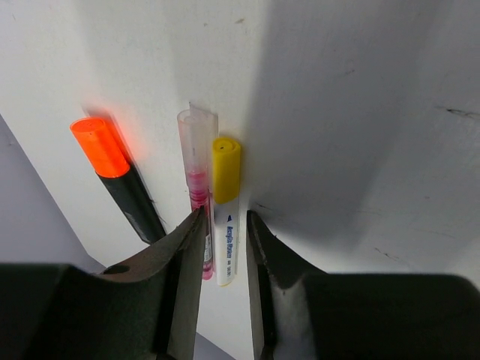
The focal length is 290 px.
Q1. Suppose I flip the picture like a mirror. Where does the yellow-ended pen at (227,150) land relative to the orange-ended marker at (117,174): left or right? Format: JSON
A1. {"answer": "left"}

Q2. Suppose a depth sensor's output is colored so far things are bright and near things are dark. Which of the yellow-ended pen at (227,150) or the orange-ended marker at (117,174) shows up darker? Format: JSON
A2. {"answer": "the yellow-ended pen"}

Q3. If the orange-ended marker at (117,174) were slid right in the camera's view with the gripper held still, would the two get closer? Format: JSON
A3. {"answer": "yes"}

